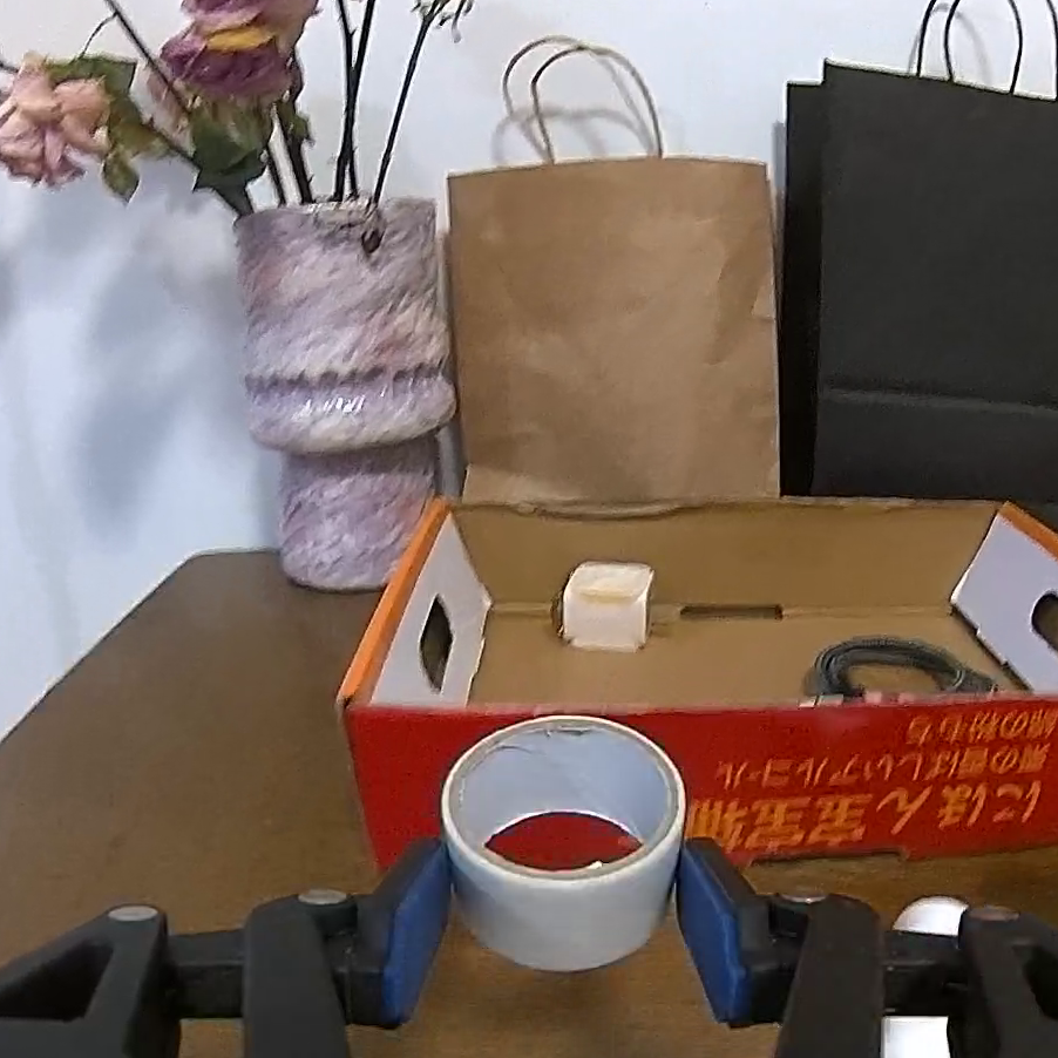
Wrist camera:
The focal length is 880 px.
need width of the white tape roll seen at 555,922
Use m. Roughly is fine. 0.04 m
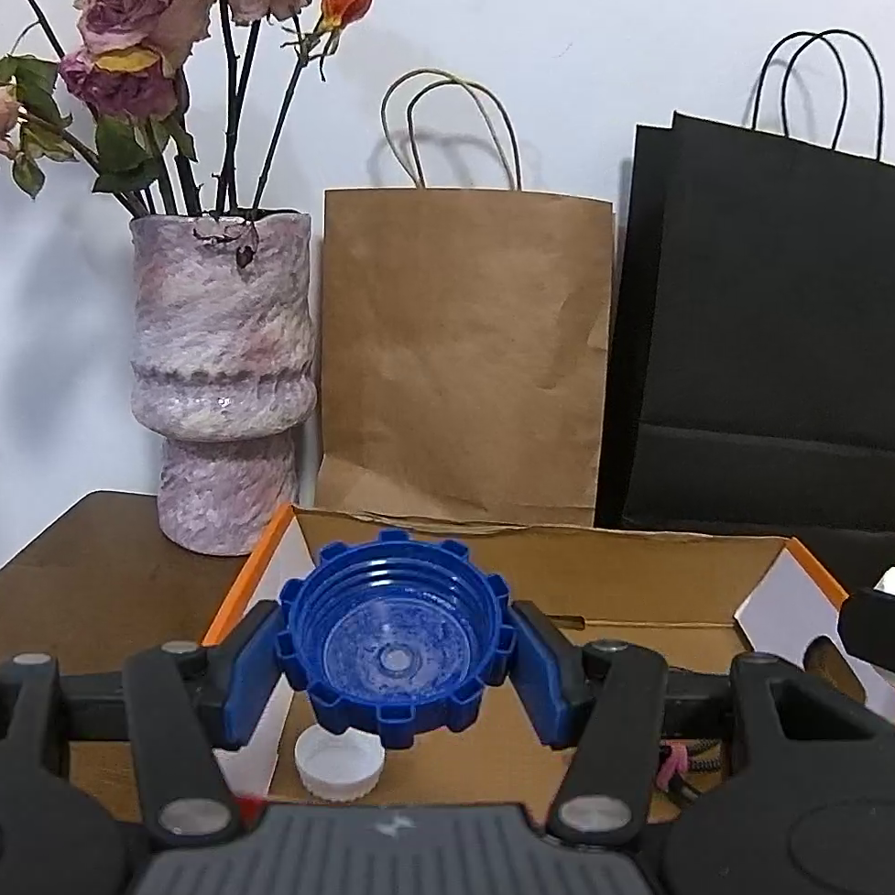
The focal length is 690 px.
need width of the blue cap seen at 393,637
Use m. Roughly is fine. 0.05 m
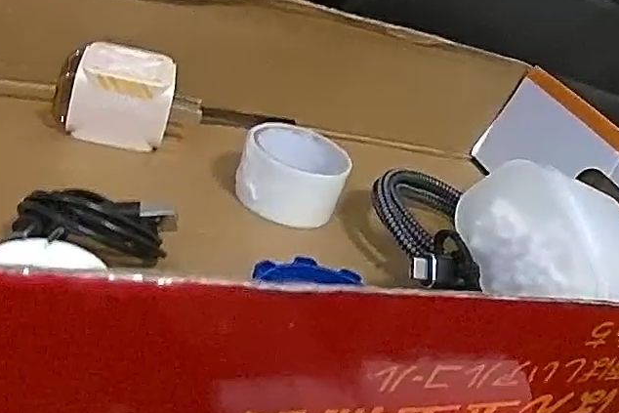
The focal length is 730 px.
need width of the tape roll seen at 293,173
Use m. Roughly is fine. 0.04 m
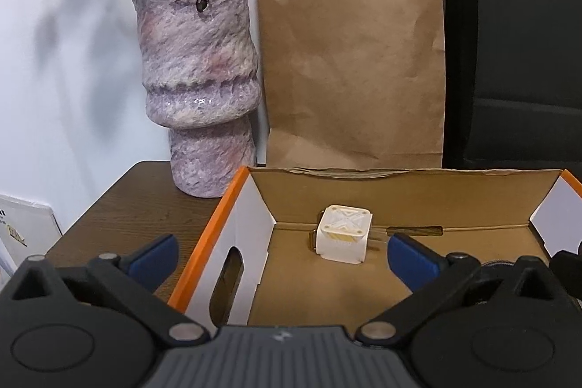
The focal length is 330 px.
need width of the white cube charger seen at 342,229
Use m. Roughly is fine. 0.04 m
